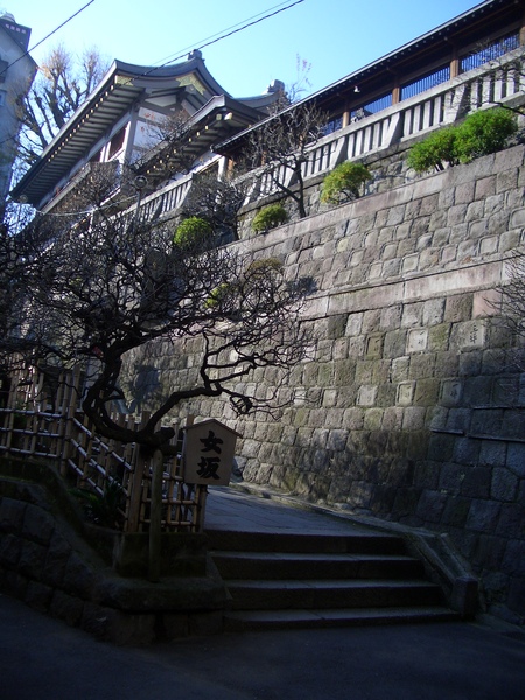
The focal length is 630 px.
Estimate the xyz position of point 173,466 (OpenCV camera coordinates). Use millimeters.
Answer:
(-743, 966, 5211)

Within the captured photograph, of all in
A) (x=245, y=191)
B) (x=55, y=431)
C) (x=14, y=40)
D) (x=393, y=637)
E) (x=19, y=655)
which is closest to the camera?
(x=19, y=655)

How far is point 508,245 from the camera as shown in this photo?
23.9 ft

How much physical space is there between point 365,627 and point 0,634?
115 inches

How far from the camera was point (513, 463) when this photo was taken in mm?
6312

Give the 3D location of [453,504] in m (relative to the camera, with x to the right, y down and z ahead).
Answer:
(2.05, 1.66, 6.74)

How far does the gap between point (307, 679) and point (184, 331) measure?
4.67 m

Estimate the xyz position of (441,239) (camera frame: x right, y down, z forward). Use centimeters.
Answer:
(235, -144, 820)

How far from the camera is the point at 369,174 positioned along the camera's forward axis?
1060 cm

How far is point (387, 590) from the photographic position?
591cm

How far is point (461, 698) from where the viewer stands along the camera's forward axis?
405cm

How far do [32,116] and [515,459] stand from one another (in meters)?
29.8

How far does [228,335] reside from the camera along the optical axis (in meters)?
7.30

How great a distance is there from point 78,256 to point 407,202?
4630mm

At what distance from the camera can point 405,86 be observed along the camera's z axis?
14648 mm

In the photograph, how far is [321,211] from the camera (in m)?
10.8

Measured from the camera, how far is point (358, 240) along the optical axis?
9.51 metres

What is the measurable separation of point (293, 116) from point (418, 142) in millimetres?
5314

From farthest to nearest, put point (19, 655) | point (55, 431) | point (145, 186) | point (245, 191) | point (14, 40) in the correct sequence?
point (14, 40), point (145, 186), point (245, 191), point (55, 431), point (19, 655)

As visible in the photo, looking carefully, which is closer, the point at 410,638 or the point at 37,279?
the point at 410,638

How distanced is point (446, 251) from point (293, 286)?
2865mm

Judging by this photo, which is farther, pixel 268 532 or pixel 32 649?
pixel 268 532

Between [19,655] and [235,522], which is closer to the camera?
[19,655]
